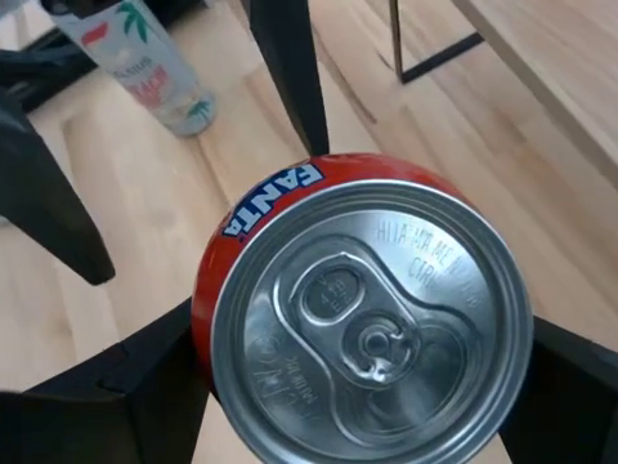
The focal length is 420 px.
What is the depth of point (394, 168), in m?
0.08
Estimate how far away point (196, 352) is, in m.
0.08
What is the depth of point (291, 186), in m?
0.08
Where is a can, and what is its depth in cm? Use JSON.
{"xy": [363, 321], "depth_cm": 7.3}
